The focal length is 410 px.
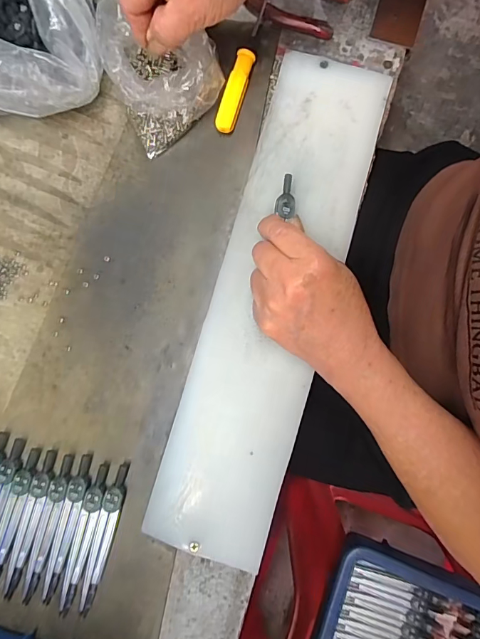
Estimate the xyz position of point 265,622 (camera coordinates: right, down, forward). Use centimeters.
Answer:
(5.6, 61.0, 87.1)

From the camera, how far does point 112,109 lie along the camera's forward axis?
0.355m

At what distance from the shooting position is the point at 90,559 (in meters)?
0.330

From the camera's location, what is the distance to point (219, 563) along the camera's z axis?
12.58 inches

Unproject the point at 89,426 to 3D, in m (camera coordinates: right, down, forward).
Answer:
(-0.118, 0.083, 0.341)

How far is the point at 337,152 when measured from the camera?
324 millimetres

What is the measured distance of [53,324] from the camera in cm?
35.0

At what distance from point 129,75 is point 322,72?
0.155 metres

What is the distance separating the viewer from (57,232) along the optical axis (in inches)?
13.92

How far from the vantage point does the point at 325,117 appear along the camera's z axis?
327 millimetres

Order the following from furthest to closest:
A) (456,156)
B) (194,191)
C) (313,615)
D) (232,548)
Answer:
(313,615), (456,156), (194,191), (232,548)

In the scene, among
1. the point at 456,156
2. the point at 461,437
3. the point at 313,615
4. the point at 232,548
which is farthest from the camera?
the point at 313,615

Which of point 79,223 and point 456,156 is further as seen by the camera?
point 456,156

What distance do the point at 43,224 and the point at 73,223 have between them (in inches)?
1.01

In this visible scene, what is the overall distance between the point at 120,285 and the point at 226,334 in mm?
99

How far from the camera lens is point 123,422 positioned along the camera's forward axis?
33.8cm

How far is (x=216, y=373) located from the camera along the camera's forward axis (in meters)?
0.328

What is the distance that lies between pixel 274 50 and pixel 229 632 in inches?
18.25

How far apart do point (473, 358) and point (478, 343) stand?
12 millimetres

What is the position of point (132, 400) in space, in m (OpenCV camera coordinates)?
(-0.084, 0.063, 0.340)

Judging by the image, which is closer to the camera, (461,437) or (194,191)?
(461,437)

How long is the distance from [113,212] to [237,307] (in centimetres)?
13.3

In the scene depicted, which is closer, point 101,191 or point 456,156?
point 101,191
